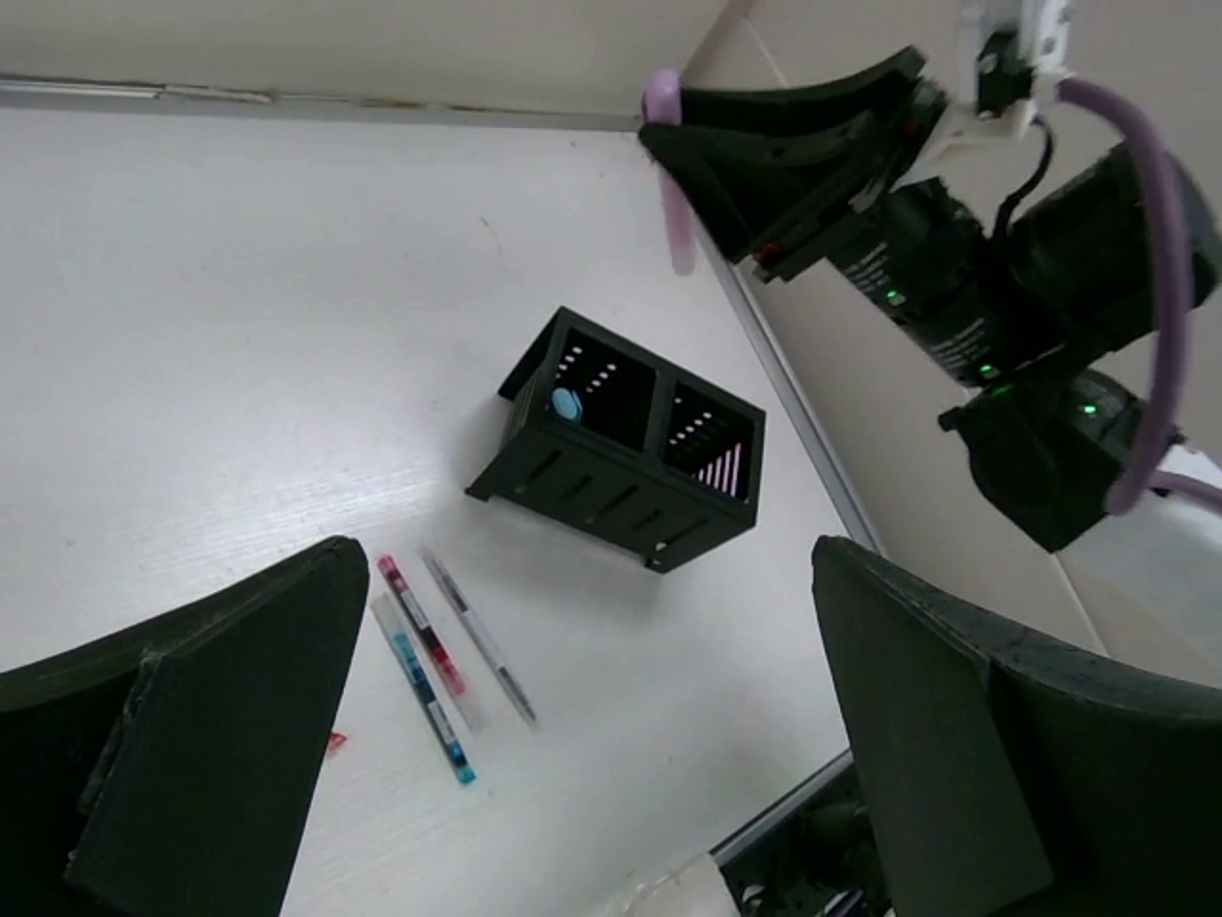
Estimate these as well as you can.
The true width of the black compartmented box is 14.6 cm.
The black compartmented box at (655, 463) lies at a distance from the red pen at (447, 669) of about 20.5 cm.
